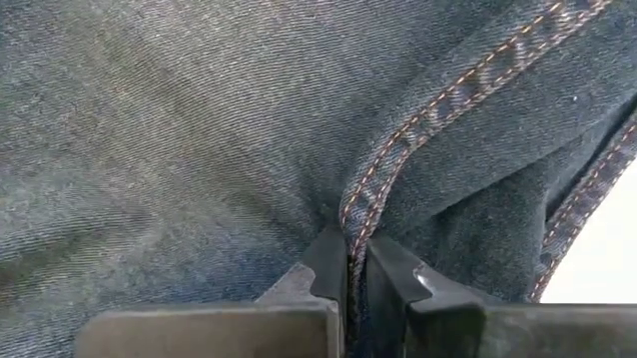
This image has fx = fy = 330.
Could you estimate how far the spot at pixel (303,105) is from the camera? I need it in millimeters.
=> 104 millimetres
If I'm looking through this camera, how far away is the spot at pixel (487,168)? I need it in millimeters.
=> 102 millimetres
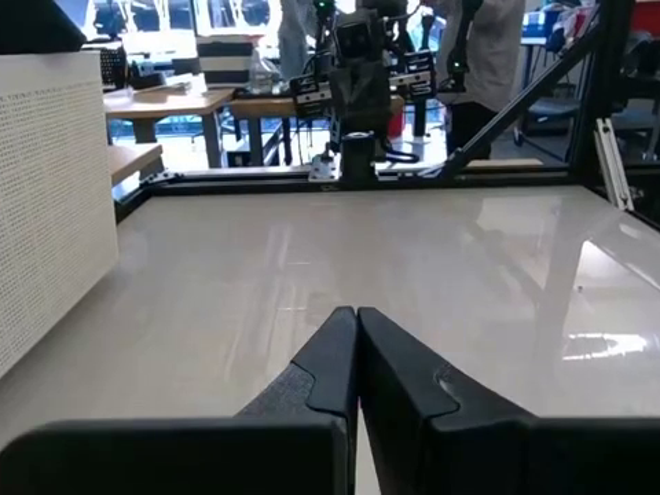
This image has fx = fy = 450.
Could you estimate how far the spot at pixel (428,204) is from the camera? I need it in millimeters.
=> 707 millimetres
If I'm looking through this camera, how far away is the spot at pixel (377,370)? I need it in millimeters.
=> 81 millimetres
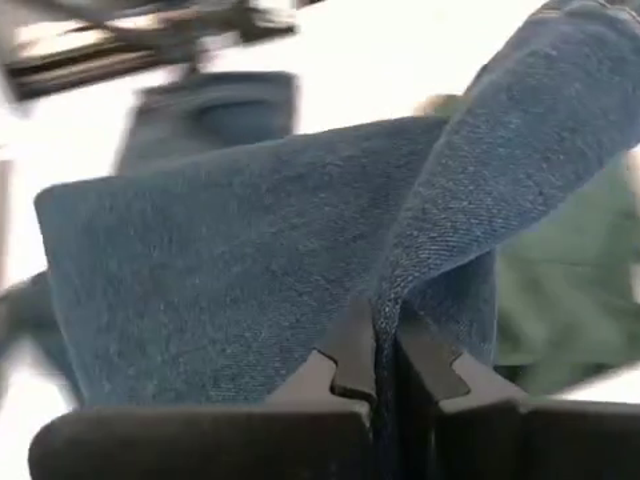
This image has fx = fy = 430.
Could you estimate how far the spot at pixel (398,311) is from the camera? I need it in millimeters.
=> 92 millimetres
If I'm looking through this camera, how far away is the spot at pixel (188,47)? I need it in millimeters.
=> 680 millimetres
